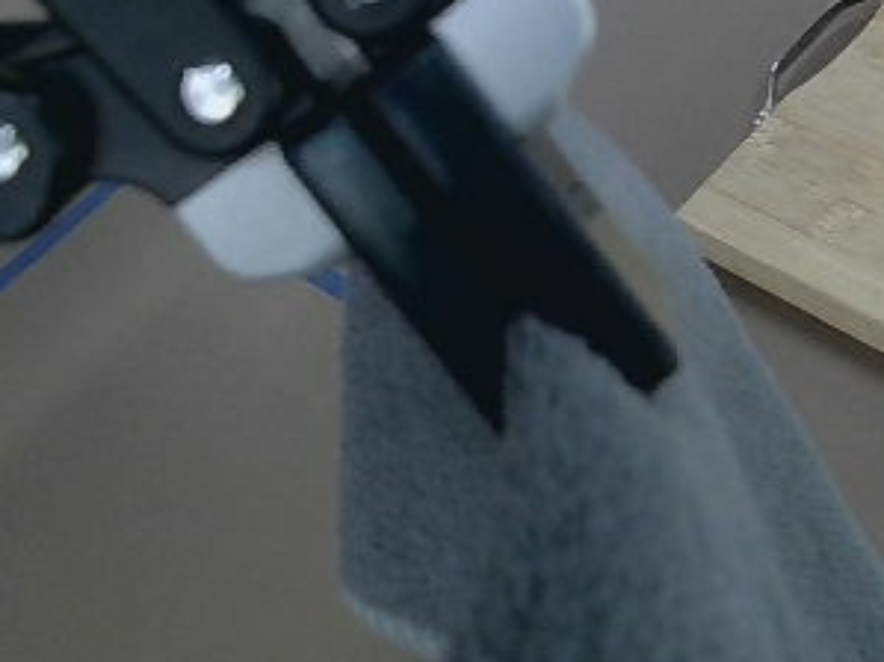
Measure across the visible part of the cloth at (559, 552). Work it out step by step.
True span ~ 7.0 cm
Edge pixels: (343, 579), (854, 517)
Span in pixels = sqrt((854 - 343)**2 + (579 - 517)**2) = 515 px
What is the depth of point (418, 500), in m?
0.174
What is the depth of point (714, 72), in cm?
58.9
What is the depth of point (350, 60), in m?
0.128
